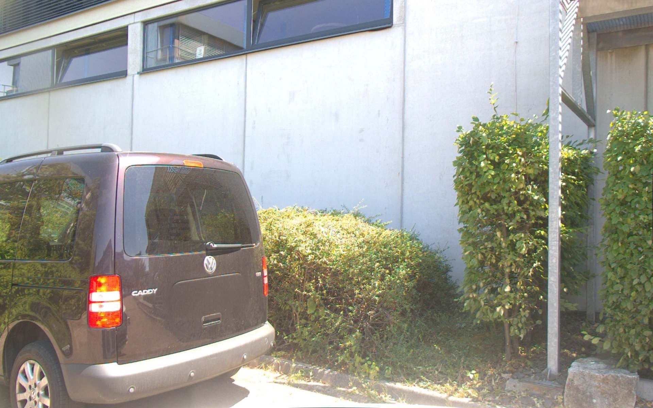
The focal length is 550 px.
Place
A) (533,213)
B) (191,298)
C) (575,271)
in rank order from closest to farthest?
(191,298), (533,213), (575,271)

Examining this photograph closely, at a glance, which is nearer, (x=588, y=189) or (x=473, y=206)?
(x=473, y=206)

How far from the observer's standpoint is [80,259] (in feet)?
10.8

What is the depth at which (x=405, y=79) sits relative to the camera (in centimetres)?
743

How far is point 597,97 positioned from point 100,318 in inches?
204

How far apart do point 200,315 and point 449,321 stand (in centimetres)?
296

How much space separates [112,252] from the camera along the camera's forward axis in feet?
10.8

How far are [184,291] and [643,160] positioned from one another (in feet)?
10.7

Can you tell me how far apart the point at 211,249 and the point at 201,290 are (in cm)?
27

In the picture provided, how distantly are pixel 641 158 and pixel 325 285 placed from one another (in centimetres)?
275

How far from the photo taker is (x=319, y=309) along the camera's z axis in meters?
5.03

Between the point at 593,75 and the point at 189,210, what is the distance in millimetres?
4280

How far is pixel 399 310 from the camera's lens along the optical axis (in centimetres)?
522

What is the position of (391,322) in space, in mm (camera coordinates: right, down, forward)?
(534, 1038, 4898)

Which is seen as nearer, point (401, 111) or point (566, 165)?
point (566, 165)

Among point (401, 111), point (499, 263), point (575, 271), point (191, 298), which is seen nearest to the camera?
point (191, 298)

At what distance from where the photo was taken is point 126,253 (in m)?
3.29

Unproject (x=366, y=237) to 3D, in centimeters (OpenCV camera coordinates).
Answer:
(32, 33, 517)

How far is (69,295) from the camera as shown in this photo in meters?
3.29

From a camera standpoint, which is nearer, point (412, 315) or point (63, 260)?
point (63, 260)

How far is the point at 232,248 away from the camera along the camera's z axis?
398cm

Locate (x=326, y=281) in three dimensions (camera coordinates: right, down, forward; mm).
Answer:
(-54, 747, 5349)

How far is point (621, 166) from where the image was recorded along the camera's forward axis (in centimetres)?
394
